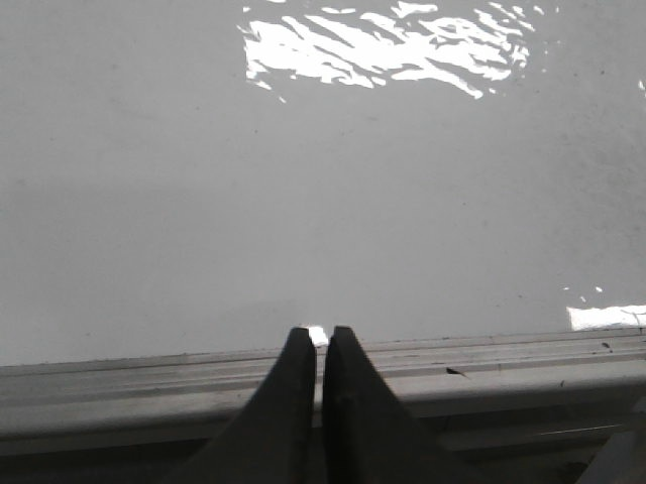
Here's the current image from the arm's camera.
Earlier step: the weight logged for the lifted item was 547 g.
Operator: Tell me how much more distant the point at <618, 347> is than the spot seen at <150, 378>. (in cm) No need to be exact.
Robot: 3
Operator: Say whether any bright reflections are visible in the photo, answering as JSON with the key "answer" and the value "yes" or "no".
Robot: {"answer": "yes"}
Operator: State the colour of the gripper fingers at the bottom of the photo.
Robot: The gripper fingers are black.
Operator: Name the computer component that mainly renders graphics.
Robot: The graphics processing unit (GPU)
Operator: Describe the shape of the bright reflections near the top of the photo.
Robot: They are irregular, wavy streaks and patches.
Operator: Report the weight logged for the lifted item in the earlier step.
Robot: 547 g
